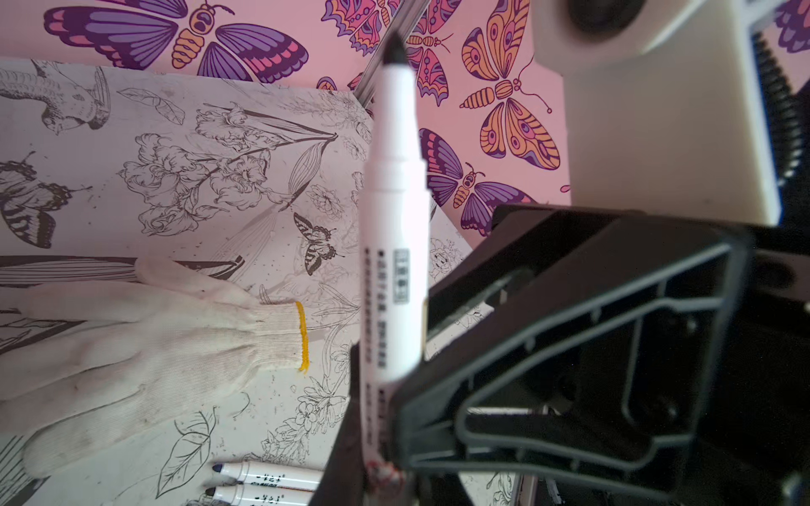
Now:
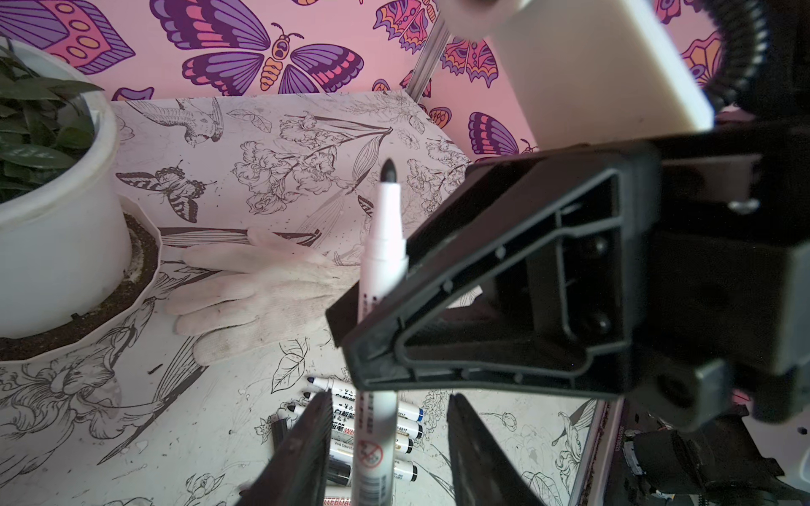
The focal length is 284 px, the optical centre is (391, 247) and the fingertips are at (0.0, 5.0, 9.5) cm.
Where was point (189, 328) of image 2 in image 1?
[17, 422]
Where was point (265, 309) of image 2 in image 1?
[155, 374]
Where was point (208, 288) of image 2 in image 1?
[61, 351]
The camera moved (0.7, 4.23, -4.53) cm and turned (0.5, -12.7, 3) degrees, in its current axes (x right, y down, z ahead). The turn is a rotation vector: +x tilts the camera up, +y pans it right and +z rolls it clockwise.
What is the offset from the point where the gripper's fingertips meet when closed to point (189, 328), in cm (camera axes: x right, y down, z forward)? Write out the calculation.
Same point in image 1: (17, 422)
Lens distortion: small
With the camera's turn undone = (17, 422) rotated by (-0.5, 12.7, -3) degrees = (158, 403)
Shift in y = 403 - 328 = 75 px
Pixels from centre = 403 - 247 = 156 px
Depth = (focal length * move down - pixels from centre * move ahead) / shift = (284 * 4.23 - 156 * (-4.53)) / 75 = (1201.32 - (-706.68)) / 75 = 1908 / 75 = 25.4 cm
Right of the camera ≈ -18.0 cm
Down from the camera ≈ 6.8 cm
Offset = (right, down, depth) - fingertips = (-18.0, 6.8, 25.4) - (0.0, 5.0, 9.5) = (-18.0, 1.8, 15.9) cm
Would closing now pinch that exact spot? no
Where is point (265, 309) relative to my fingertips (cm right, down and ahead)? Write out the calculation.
Same point in image 1: (155, 374)
Lens distortion: small
With the camera's turn undone = (155, 374) rotated by (-0.5, 12.7, -3) degrees = (251, 369)
Shift in y = 369 - 309 = 60 px
Pixels from centre = 369 - 247 = 122 px
Depth = (focal length * move down - pixels from centre * move ahead) / shift = (284 * 4.23 - 122 * (-4.53)) / 60 = (1201.32 - (-552.66)) / 60 = 1753.98 / 60 = 29.2 cm
Right of the camera ≈ -12.9 cm
Down from the camera ≈ 5.9 cm
Offset = (right, down, depth) - fingertips = (-12.9, 5.9, 29.2) - (0.0, 5.0, 9.5) = (-12.9, 0.9, 19.7) cm
Would closing now pinch that exact spot? no
